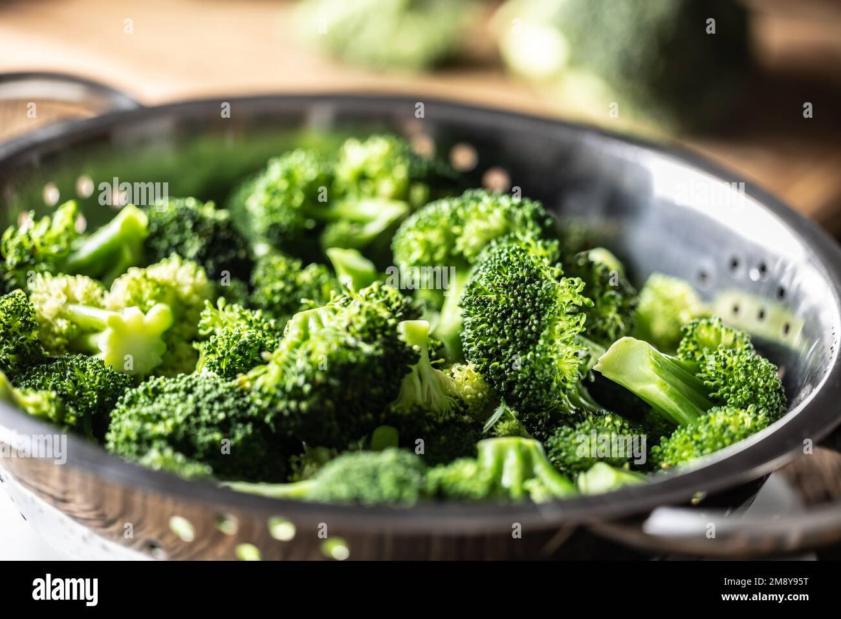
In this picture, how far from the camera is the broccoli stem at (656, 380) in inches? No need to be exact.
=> about 14 inches
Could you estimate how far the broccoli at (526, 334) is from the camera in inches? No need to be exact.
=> about 14 inches
